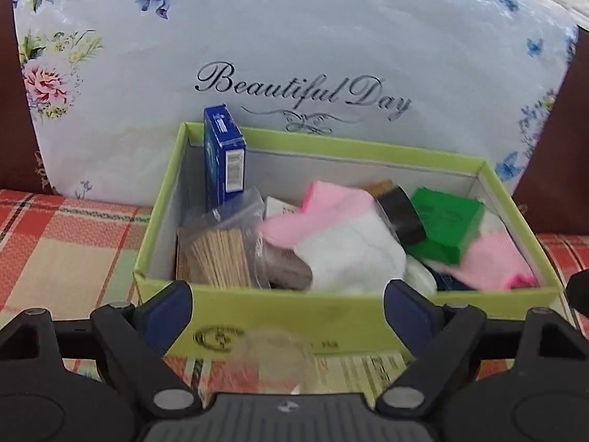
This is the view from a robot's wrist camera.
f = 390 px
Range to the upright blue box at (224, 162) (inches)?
10.4
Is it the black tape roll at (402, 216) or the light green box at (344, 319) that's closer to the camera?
light green box
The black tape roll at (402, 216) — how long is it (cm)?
4.3
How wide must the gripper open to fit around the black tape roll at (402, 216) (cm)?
2.2
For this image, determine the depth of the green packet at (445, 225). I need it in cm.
26.9
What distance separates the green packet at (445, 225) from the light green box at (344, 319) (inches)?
4.4
